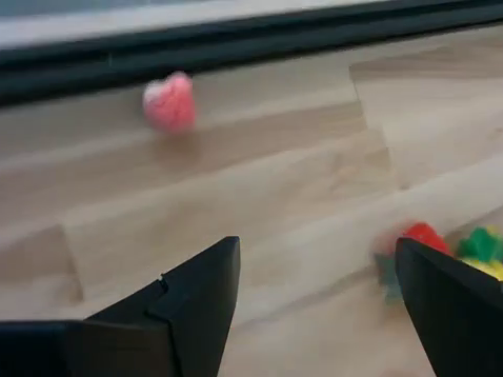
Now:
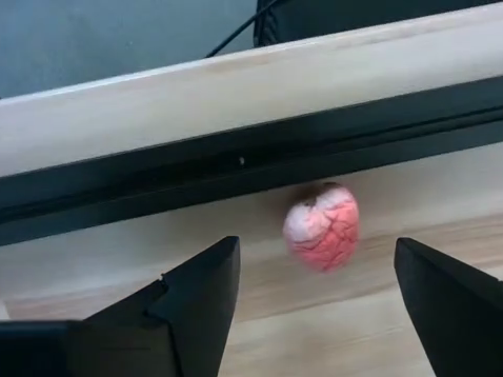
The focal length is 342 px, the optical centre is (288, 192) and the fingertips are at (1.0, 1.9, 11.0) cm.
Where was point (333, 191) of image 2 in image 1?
[177, 72]
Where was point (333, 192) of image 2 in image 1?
[177, 73]
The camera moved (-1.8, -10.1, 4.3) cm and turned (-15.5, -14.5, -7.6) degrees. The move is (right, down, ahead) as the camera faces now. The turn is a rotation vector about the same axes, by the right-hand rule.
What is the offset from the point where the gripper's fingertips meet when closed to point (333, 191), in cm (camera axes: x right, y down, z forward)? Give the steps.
Same point in image 1: (177, 72)
Lens distortion: small
Without the rotation = (177, 72) rotated by (15.5, 14.5, 7.6) degrees = (283, -47)
Shift in y = -47 − 191 = -238 px
Pixels from centre = -47 − 192 = -239 px
Depth = (focal length × move down − pixels from centre × move ahead) / shift = (342 × (-10.1) − (-239) × 4.3) / (-238) = (-3454.2 − (-1027.7)) / (-238) = -2426.5 / (-238) = 10.2 cm
Right of the camera = (x − centre x) × depth / focal length = (333 − 288) × 10.2 / 342 = 1.3 cm
Down from the camera = (y − centre y) × depth / focal length = (191 − 192) × 10.2 / 342 = 0.0 cm
Offset = (right, down, depth) − fingertips = (1.3, 0.0, 10.2) − (1.0, 1.9, 11.0) = (0.3, -1.9, -0.8) cm
Between the fingers? no
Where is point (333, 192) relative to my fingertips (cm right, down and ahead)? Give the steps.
Same point in image 1: (177, 73)
Lens distortion: small
Without the rotation = (177, 73) rotated by (15.5, 14.5, 7.6) degrees = (283, -46)
Shift in y = -46 − 192 = -238 px
Pixels from centre = -46 − 192 = -238 px
Depth = (focal length × move down − pixels from centre × move ahead) / shift = (342 × (-10.1) − (-238) × 4.3) / (-238) = (-3454.2 − (-1023.4)) / (-238) = -2430.8 / (-238) = 10.2 cm
Right of the camera = (x − centre x) × depth / focal length = (333 − 288) × 10.2 / 342 = 1.3 cm
Down from the camera = (y − centre y) × depth / focal length = (192 − 192) × 10.2 / 342 = 0.0 cm
Offset = (right, down, depth) − fingertips = (1.3, 0.0, 10.2) − (1.0, 1.9, 11.0) = (0.3, -1.9, -0.8) cm
Between the fingers? no
